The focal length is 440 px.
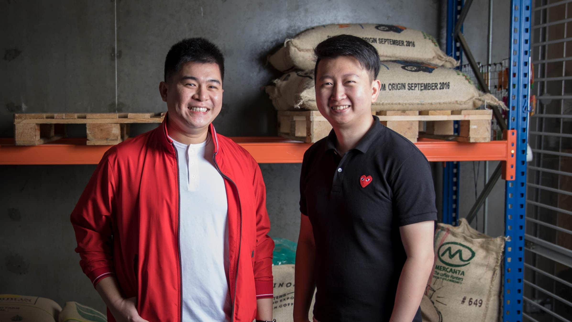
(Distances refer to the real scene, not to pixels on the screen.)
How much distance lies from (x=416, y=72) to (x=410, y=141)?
1.64 meters

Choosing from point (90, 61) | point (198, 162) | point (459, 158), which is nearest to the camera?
point (198, 162)

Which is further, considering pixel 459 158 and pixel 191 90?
pixel 459 158

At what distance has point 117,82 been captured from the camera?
13.2 feet

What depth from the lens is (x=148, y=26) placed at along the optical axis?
402 centimetres

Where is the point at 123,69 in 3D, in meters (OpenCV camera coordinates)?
(-1.47, -0.83, 4.02)

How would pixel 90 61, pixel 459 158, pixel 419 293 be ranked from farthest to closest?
pixel 90 61, pixel 459 158, pixel 419 293

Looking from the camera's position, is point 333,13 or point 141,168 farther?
point 333,13

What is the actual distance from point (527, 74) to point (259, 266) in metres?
2.39

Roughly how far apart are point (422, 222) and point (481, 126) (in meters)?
1.84

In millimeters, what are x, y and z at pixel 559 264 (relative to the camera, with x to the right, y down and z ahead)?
(2638, 998, 4277)

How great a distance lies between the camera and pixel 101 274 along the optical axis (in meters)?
1.90

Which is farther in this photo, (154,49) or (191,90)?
(154,49)

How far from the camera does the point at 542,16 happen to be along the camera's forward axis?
436 cm

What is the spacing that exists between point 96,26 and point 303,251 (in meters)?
3.03

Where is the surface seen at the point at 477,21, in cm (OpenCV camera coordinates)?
(190, -138, 440)

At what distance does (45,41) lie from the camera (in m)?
3.91

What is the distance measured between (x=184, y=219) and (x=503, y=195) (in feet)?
12.3

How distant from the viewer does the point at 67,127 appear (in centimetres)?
403

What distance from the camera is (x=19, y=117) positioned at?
2.88 m

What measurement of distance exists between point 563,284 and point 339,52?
12.5ft

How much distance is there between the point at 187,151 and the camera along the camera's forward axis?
6.53 ft

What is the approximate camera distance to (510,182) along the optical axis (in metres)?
3.26
